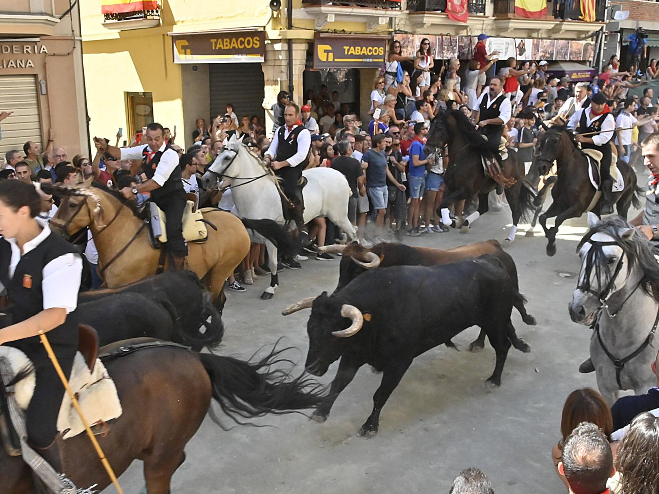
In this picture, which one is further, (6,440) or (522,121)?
(522,121)

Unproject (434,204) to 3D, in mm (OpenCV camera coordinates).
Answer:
(1926, -768, 12712)

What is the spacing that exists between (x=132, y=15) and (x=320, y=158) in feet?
33.0

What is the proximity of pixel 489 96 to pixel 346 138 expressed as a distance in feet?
8.82

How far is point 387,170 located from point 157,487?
830 centimetres

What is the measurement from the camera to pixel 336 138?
40.5 feet

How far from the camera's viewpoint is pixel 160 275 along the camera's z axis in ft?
20.9

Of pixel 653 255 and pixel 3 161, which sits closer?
pixel 653 255

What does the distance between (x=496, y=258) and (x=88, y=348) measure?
14.3 ft

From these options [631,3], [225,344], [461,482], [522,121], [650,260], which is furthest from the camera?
[631,3]

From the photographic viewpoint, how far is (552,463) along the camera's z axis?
17.7 ft

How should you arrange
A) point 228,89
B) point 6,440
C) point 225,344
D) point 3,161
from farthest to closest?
point 228,89
point 3,161
point 225,344
point 6,440

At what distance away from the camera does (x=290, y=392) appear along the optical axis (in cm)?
479

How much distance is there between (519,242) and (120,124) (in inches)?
550

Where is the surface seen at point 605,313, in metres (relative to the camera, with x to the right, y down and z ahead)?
(2.16, 0.52, 5.32)

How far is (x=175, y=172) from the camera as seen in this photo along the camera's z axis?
7.67 metres

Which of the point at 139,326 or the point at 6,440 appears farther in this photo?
the point at 139,326

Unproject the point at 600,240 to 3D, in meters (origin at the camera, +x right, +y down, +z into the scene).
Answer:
(1.98, -0.05, 4.98)

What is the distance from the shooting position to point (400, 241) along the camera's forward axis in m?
11.9

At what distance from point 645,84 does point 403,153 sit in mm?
16953

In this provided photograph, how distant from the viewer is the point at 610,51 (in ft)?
88.1

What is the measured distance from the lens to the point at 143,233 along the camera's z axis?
756 cm

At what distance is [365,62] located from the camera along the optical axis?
55.9ft
